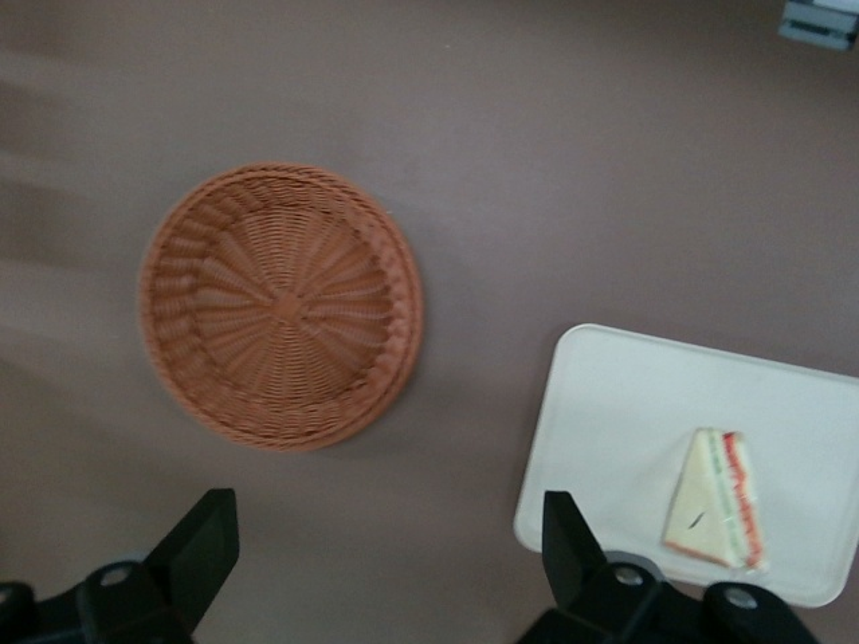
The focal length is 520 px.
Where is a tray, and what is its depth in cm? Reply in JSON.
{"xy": [631, 430], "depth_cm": 58.0}
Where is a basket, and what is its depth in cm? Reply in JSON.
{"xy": [279, 303], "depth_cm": 56.6}
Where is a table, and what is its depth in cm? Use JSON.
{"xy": [537, 161], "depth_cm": 55.4}
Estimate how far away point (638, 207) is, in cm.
55.5
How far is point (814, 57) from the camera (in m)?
0.532
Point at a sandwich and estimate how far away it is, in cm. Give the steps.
Location: (714, 498)
Endpoints: (711, 561), (738, 434)
Span in pixels = √((738 − 711)² + (561 − 434)²) = 130 px
Real span ≈ 15.0 cm
Depth = focal length × real span / span in pixels = 520 × 15.0 / 130 = 60.0 cm
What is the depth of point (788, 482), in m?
0.579
